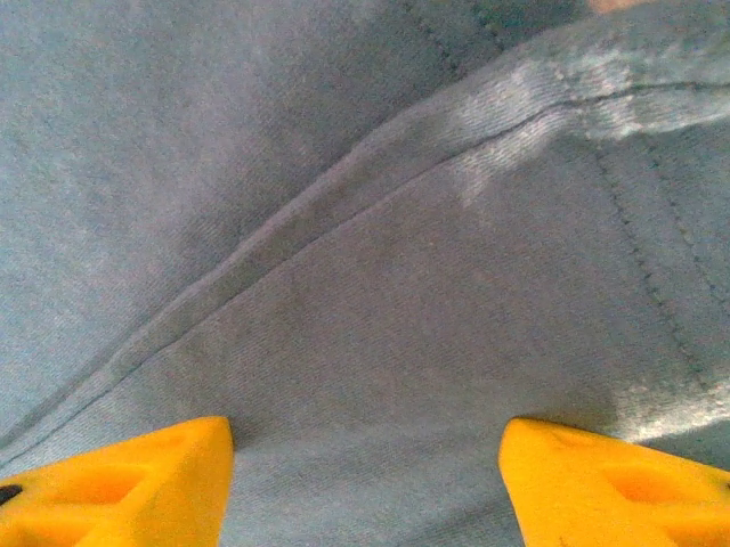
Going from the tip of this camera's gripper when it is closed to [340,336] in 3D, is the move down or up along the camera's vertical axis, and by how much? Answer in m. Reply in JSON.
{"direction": "up", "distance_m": 0.022}

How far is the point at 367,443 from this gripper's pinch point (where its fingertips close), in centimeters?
0.4

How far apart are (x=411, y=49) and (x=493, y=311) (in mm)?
48

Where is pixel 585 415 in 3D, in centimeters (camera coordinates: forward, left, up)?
(8.8, -4.3, -2.9)

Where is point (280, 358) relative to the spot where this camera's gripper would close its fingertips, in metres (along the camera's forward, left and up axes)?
(0.000, 0.019, 0.017)

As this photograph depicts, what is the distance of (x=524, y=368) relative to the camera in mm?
86

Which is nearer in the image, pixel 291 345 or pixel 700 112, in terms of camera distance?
pixel 700 112

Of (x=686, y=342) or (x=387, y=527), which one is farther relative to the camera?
(x=387, y=527)

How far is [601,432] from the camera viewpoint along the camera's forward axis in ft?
0.289

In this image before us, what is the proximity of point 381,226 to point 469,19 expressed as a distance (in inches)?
1.41

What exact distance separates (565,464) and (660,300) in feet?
0.110

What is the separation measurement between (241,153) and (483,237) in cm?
4.6

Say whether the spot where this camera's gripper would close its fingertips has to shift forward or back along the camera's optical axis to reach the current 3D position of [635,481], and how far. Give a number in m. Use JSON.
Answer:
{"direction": "back", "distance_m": 0.022}

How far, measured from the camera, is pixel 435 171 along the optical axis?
0.077 m

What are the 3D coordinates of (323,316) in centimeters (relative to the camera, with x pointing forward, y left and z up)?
(8.9, 0.9, -0.9)

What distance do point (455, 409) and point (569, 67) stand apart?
2.59 inches

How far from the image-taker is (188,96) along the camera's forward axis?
78 millimetres

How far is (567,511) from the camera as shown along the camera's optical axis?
67 millimetres

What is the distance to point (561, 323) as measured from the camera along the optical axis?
8.2cm

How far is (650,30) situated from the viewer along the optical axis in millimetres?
64

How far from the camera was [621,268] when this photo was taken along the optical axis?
3.04 inches

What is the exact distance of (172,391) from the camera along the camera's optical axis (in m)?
0.101

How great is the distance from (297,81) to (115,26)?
0.032 m

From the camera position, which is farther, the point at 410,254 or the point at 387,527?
the point at 387,527

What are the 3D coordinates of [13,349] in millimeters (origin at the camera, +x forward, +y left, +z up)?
(105, 85, -19)
